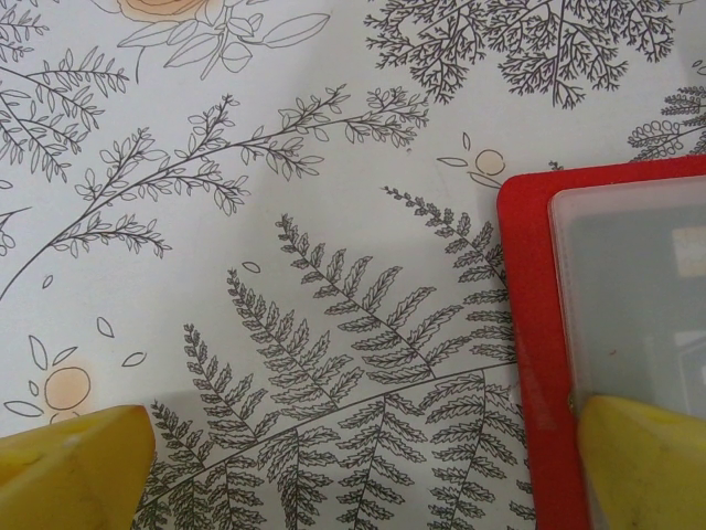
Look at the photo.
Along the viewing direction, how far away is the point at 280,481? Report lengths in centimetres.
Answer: 10.3 cm.
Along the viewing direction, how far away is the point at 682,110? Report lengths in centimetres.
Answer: 11.0 cm.
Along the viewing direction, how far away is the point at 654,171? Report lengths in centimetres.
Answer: 10.0 cm.
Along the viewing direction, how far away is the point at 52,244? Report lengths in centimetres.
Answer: 12.0 cm.
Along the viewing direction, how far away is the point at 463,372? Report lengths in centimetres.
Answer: 10.4 cm.
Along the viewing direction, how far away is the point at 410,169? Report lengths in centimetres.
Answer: 11.4 cm.
